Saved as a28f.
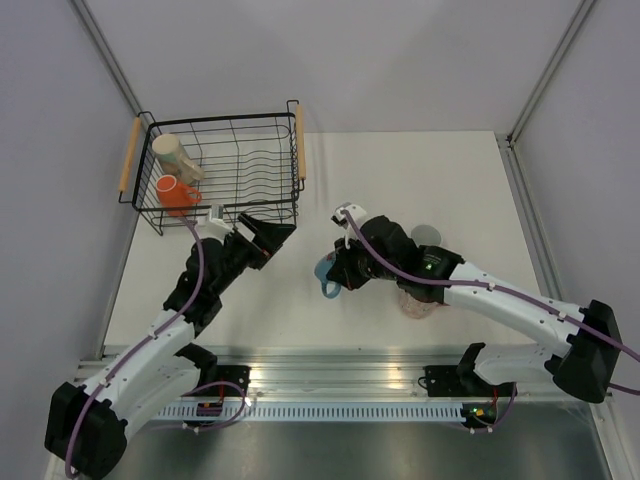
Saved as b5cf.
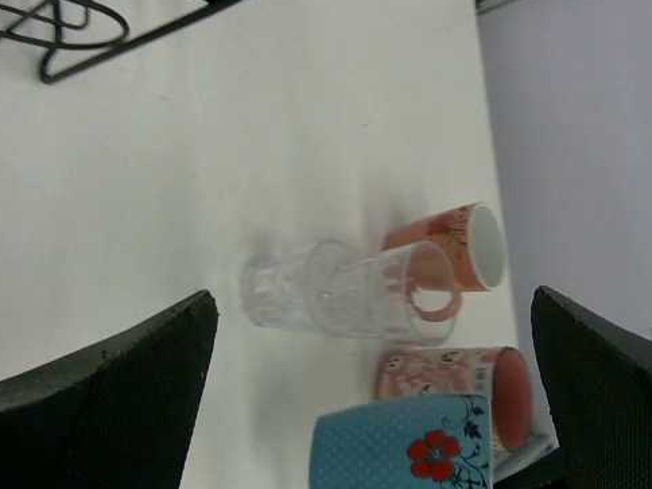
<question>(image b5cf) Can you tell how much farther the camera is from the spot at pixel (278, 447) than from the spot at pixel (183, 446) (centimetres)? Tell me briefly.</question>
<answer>Around 25.5 cm deeper.</answer>
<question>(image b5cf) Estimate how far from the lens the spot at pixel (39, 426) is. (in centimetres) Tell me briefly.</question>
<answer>The camera is 7.8 cm from the spot at pixel (39, 426).</answer>
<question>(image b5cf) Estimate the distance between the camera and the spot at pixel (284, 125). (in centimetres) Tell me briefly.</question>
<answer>Roughly 43.8 cm from the viewpoint.</answer>
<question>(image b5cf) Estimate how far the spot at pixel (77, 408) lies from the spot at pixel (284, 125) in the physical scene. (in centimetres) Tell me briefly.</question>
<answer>Approximately 37.3 cm.</answer>
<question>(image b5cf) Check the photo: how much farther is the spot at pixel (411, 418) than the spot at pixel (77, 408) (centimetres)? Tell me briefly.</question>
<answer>Looks like 20.7 cm.</answer>
